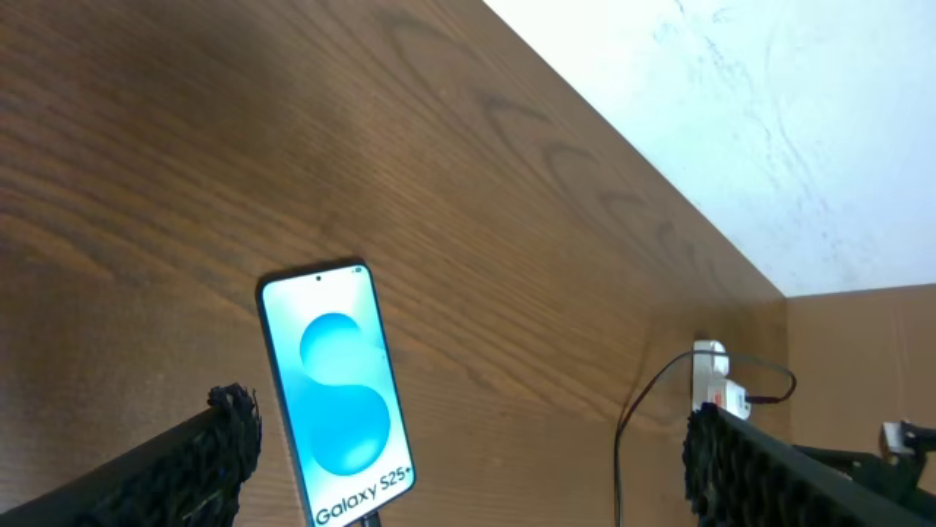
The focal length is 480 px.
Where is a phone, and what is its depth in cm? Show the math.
Position in the image: (316, 299)
Endpoints: (281, 405), (394, 380)
Span in pixels = sqrt((394 - 281)^2 + (405 - 380)^2) = 116 px
Physical span: about 7.3 cm
Distance = focal length * physical span / span in pixels = 480 * 7.3 / 116 = 30.2 cm
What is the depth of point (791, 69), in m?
0.473
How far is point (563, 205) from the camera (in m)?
0.501
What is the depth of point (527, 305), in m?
0.439
